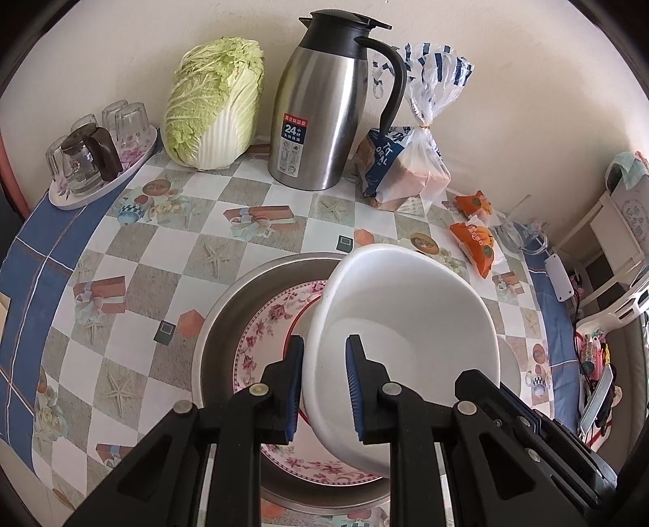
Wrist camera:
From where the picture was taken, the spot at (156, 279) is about 0.244 meters away.
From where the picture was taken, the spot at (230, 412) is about 0.065 meters away.
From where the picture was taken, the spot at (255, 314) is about 0.194 meters away.
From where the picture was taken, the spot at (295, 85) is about 0.241 meters away.
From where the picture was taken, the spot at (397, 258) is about 0.127 meters away.
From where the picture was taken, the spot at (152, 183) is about 0.310 meters away.
